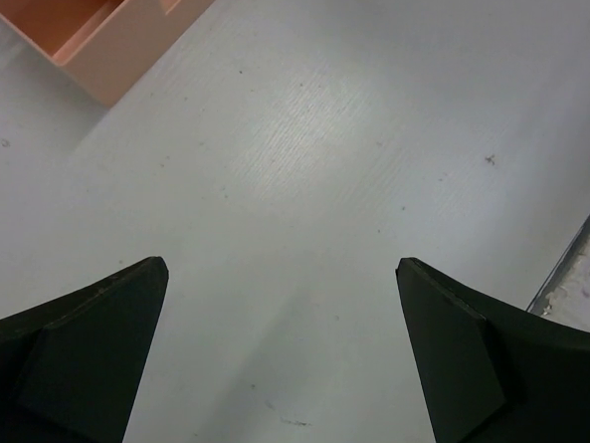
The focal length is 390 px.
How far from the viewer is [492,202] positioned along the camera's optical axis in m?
0.363

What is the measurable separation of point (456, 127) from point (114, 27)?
290 mm

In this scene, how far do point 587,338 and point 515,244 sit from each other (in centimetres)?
33.2

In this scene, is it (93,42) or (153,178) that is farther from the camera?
(153,178)

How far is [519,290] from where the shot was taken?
14.36 inches

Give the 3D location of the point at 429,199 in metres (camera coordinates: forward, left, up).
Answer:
(0.354, -0.123, 0.020)

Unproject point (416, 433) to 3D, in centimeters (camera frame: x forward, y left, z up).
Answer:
(34.9, -11.0, -19.3)

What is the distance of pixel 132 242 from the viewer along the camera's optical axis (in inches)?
12.60

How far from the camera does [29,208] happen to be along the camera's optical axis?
0.310 m

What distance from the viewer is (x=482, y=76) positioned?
36.3 cm

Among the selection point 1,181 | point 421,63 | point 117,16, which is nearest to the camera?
point 117,16

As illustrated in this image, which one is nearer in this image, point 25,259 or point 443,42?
point 25,259

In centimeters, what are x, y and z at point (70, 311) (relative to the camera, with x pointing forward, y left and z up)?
(9.2, 5.4, -2.1)

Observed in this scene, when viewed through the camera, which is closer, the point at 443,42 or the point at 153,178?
the point at 153,178

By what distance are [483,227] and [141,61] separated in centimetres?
32.8

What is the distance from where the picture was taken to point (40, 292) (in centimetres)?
31.0

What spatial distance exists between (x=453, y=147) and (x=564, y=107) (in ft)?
0.411

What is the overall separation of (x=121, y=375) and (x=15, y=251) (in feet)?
0.857

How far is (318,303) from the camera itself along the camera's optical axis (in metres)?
0.340

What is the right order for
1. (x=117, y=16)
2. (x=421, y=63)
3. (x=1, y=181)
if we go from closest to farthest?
1. (x=117, y=16)
2. (x=1, y=181)
3. (x=421, y=63)

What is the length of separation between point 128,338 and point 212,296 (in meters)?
0.213

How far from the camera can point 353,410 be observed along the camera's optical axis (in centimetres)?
34.2

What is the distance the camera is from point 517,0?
370mm
